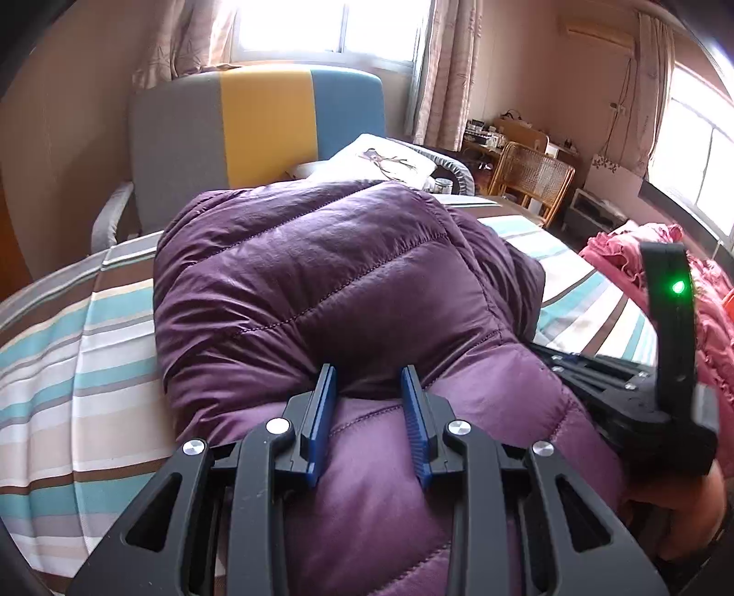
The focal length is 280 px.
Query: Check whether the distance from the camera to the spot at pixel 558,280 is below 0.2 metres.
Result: No.
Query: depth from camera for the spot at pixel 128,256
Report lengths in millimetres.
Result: ~279 millimetres.
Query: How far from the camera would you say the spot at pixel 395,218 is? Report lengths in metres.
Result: ~0.146 metres.
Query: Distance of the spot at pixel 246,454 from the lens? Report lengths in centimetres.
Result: ~6.3 centimetres.
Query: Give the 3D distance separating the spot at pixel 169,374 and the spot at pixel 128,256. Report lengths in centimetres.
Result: ~30.2 centimetres.
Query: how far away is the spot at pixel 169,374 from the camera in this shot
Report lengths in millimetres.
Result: ~109 millimetres.
